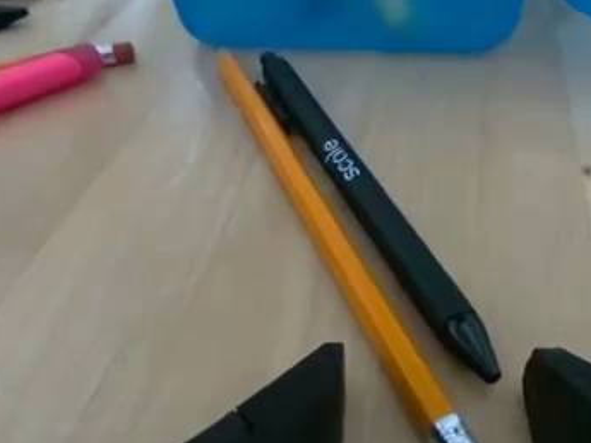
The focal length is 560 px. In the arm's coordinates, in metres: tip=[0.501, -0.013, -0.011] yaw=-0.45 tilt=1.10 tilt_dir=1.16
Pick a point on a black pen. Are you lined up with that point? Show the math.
Black pen: at (446, 308)
Going straight down, the gripper lands at: (432, 362)
Error right in the picture: about 0.003 m
Error up in the picture: about 0.006 m
Picture right, in the arm's axes = (cos(yaw), sin(yaw)) = (cos(-0.45), sin(-0.45)) = (0.900, -0.435)
Picture up, in the arm's axes = (-sin(yaw), cos(yaw)) = (0.435, 0.900)
Move = error right * picture right + error up * picture up = 0.003 * (0.900, -0.435) + 0.006 * (0.435, 0.900) = (0.005, 0.004) m
New position = tip + move = (0.501, -0.013) + (0.005, 0.004) = (0.506, -0.009) m
Length of the move = sqrt(0.005^2 + 0.004^2) = 0.006 m
Lined up (within 0.02 m)? 0.006 < 0.02, so yes
